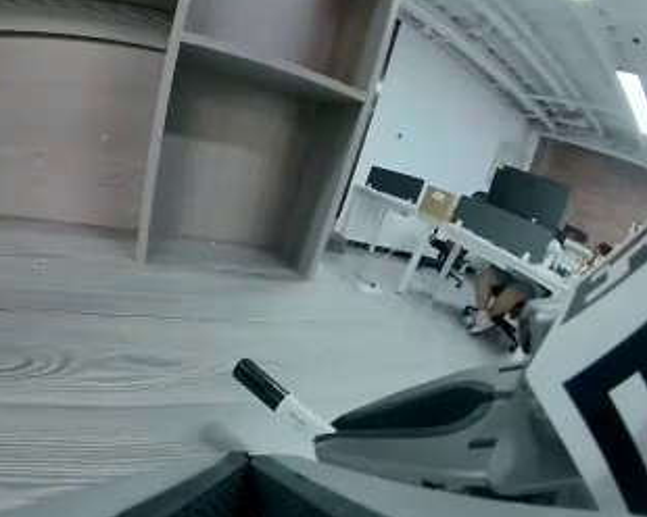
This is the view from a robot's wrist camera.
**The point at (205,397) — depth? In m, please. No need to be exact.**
approx. 0.20 meters

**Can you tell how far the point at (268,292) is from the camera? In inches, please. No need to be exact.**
approx. 16 inches

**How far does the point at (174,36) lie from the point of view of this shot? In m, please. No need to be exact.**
approx. 0.28 meters

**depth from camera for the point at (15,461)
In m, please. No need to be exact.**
approx. 0.09 meters

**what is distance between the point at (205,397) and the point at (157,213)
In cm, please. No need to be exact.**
approx. 36 centimeters

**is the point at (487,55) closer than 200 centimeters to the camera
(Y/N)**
N

